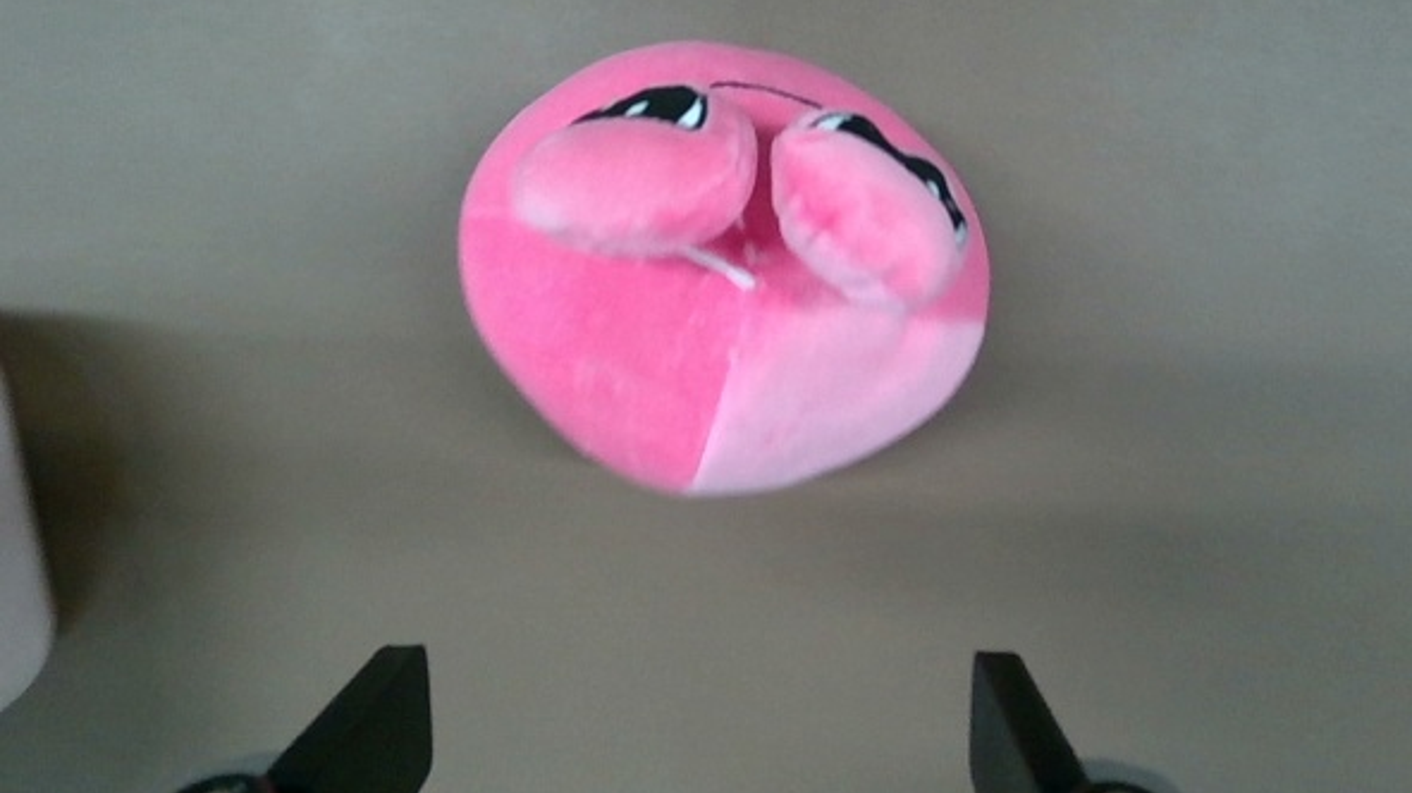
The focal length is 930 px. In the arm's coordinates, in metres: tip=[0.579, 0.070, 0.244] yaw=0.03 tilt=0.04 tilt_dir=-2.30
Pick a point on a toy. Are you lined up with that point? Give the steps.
Toy: at (725, 263)
Where the gripper would land: (745, 462)
Gap right in the image ≈ -0.003 m
Gap up in the image ≈ 0.065 m
Image right, in the arm's axes = (cos(yaw), sin(yaw)) = (cos(0.03), sin(0.03)) = (1.000, 0.030)
Image up, in the arm's axes = (-sin(yaw), cos(yaw)) = (-0.030, 1.000)
Move = gap right * image right + gap up * image up = -0.003 * (1.000, 0.030) + 0.065 * (-0.030, 1.000) = (-0.005, 0.065) m
New position = tip + move = (0.579, 0.070) + (-0.005, 0.065) = (0.574, 0.135) m
Length of the move = sqrt((-0.005)^2 + 0.065^2) = 0.065 m
Lined up (within 0.02 m)? 0.065 >= 0.02, so no
